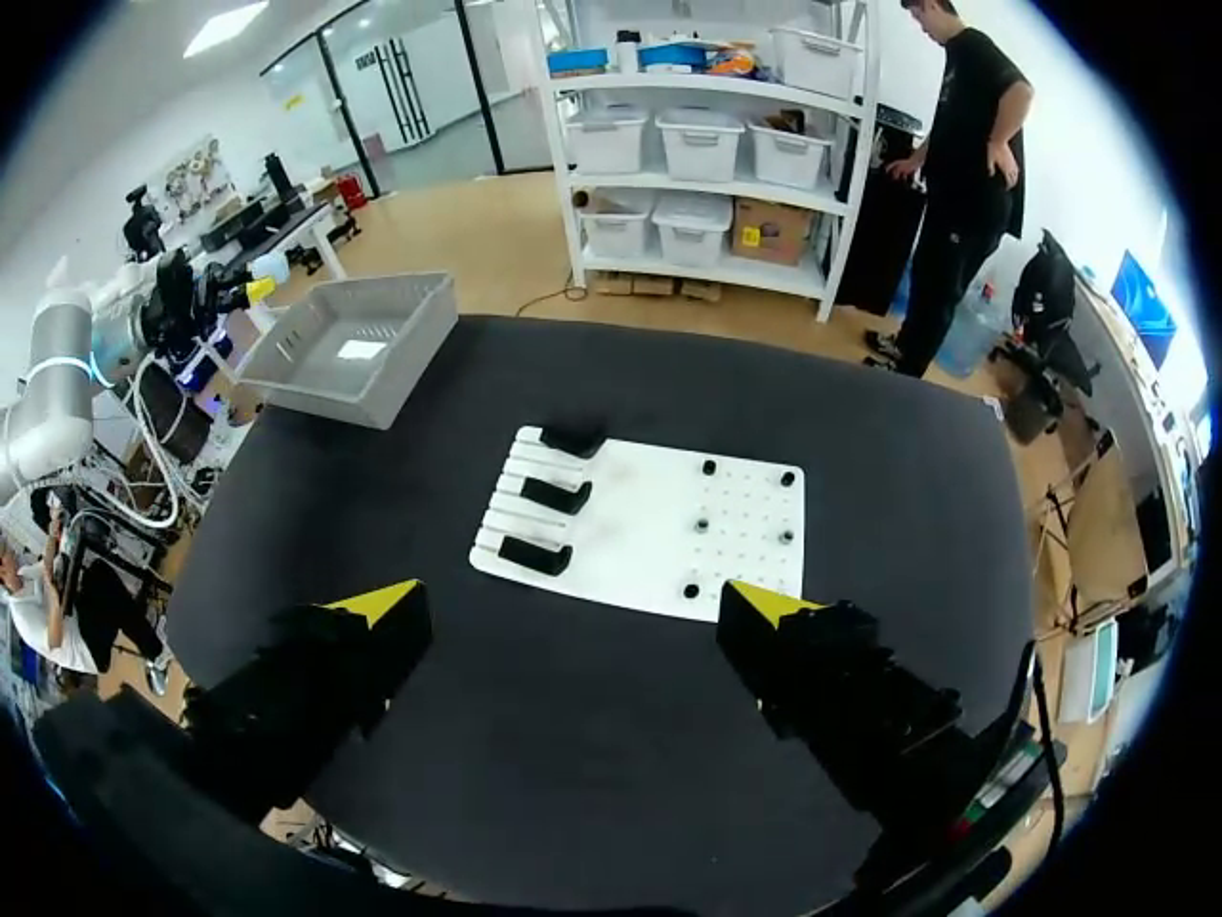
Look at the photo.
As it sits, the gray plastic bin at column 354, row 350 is 79 mm tall.
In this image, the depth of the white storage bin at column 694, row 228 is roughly 1356 mm.
